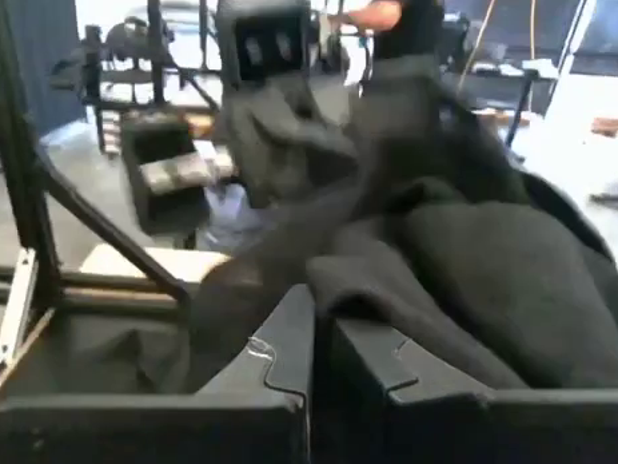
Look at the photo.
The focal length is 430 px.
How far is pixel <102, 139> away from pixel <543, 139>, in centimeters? It comes to 461.7cm.
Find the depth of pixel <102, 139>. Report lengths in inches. 64.2in or so.
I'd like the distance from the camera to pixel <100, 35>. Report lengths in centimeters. Maybe 157.7cm.
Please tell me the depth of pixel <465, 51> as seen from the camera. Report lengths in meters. Maybe 3.662m.
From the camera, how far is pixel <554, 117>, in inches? Roughly 180.0in from the viewpoint.
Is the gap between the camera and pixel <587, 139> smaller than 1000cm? Yes
